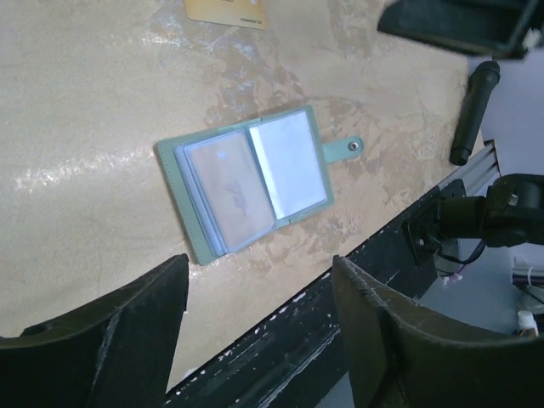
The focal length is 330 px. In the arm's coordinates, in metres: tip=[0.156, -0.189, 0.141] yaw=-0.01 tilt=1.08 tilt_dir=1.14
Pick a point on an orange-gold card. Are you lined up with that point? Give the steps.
Orange-gold card: at (242, 13)
Where the gripper would land if lowered vertically: (159, 251)
Error right in the image ≈ 0.067 m
Error up in the image ≈ 0.220 m
Image right, in the arm's axes = (cos(yaw), sin(yaw)) = (cos(-0.01), sin(-0.01)) = (1.000, -0.010)
Image up, in the arm's axes = (-sin(yaw), cos(yaw)) = (0.010, 1.000)
Move = error right × image right + error up × image up = 0.067 × (1.000, -0.010) + 0.220 × (0.010, 1.000) = (0.069, 0.219) m
Goal = tip + move = (0.156, -0.189) + (0.069, 0.219) = (0.225, 0.030) m
Length of the move = √(0.069² + 0.219²) = 0.230 m
Lined up (within 0.02 m)? 0.230 ≥ 0.02, so no
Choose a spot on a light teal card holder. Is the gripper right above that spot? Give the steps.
Light teal card holder: at (208, 244)
Where the gripper would land if lowered vertically: (159, 251)
Error right in the image ≈ 0.036 m
Error up in the image ≈ 0.004 m
Image right, in the arm's axes = (cos(yaw), sin(yaw)) = (cos(-0.01), sin(-0.01)) = (1.000, -0.010)
Image up, in the arm's axes = (-sin(yaw), cos(yaw)) = (0.010, 1.000)
Move = error right × image right + error up × image up = 0.036 × (1.000, -0.010) + 0.004 × (0.010, 1.000) = (0.036, 0.004) m
Goal = tip + move = (0.156, -0.189) + (0.036, 0.004) = (0.192, -0.185) m
Length of the move = √(0.036² + 0.004²) = 0.036 m
Lined up (within 0.02 m)? 0.036 ≥ 0.02, so no
